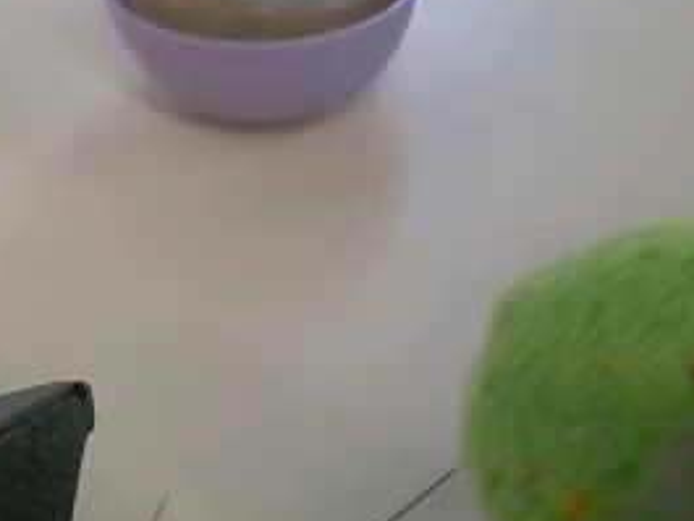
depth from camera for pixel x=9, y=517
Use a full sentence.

Seen from the camera, pixel x=9, y=517 lies at a depth of 7.9 centimetres.

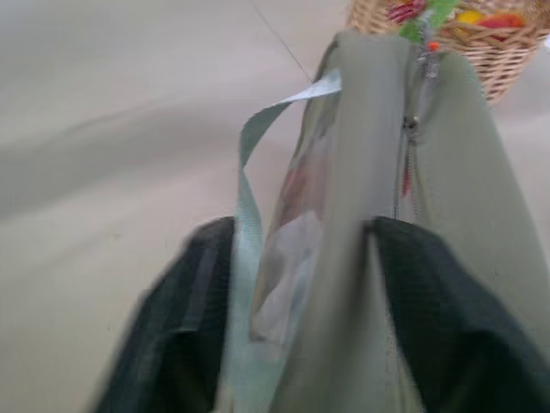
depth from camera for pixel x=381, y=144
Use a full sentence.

Seen from the camera, pixel x=381, y=144 lies at a depth of 11.7 centimetres.

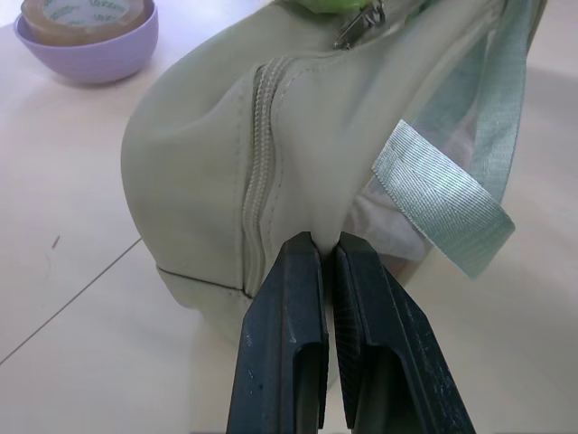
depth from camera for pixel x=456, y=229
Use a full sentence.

Seen from the camera, pixel x=456, y=229 lies at a depth of 10.7 centimetres.

